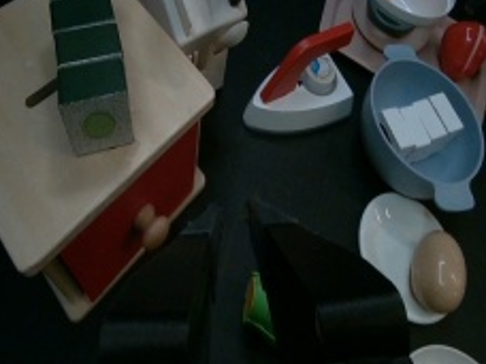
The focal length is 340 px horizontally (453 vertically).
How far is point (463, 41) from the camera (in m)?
0.435
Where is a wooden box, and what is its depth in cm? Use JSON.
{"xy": [60, 213], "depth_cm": 19.6}
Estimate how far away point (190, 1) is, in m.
0.273
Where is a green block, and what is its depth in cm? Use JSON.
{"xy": [96, 7], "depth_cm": 21.0}
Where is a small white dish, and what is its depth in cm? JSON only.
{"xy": [391, 226], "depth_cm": 34.9}
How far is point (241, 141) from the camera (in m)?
0.374
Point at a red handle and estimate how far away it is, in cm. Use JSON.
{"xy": [344, 35], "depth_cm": 34.7}
